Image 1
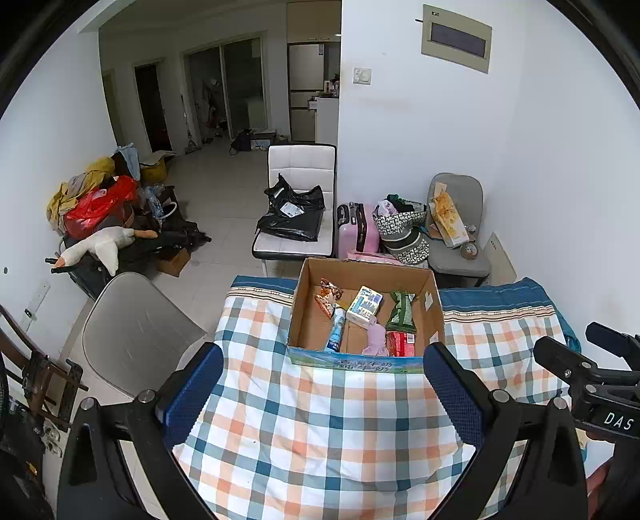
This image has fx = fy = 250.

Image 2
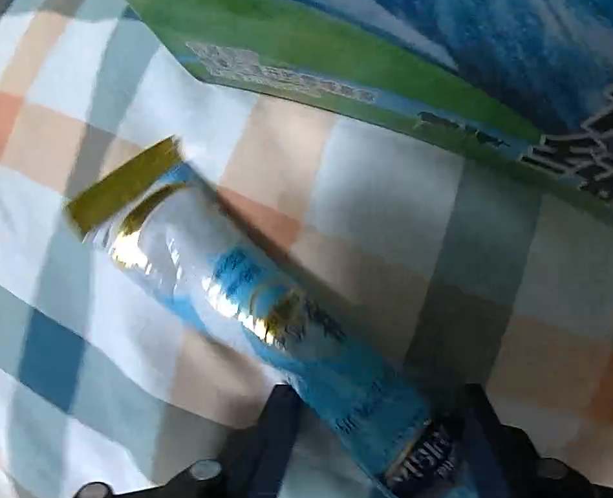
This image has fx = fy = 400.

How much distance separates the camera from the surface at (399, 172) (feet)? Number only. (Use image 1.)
4.7

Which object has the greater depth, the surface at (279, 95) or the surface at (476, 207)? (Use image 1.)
surface at (279, 95)

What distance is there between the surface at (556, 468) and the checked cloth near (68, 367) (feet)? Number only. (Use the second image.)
0.5

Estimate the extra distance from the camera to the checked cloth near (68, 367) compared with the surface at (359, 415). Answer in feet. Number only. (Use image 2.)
0.1

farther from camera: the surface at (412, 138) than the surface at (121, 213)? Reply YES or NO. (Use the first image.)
NO

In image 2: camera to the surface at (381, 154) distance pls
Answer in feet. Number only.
0.4

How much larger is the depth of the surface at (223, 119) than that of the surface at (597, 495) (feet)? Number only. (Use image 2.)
0.3

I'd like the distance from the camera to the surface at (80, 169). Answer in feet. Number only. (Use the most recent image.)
0.5

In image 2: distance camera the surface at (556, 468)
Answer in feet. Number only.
0.2

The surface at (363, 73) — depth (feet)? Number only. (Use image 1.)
3.3

